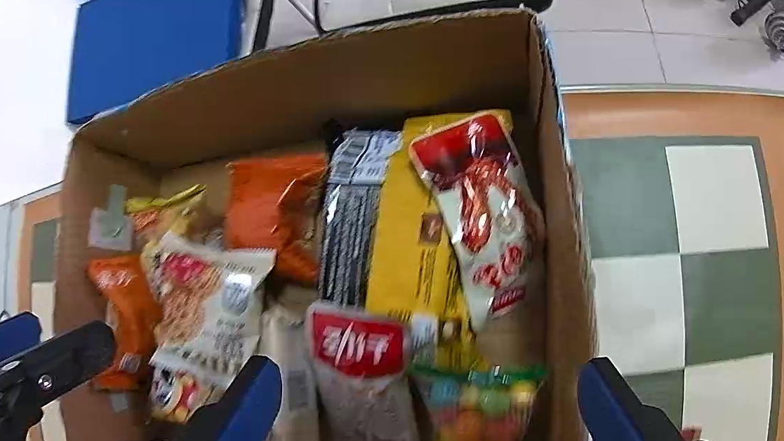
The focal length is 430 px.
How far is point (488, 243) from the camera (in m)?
0.220
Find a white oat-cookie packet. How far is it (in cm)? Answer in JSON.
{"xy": [213, 302], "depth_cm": 24.9}
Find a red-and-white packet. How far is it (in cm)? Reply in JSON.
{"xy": [487, 211], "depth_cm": 22.2}
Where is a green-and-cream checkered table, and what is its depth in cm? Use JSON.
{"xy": [697, 273], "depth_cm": 24.5}
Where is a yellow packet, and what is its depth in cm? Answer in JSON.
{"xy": [409, 225], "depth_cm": 23.5}
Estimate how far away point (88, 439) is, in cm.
23.3
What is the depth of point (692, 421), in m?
0.232
